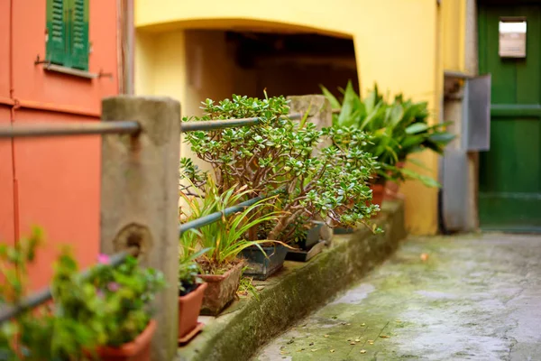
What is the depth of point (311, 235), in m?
3.90
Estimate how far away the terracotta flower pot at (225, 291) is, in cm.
267.2
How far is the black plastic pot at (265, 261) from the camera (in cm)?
330.1
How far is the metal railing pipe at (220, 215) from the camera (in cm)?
268.9
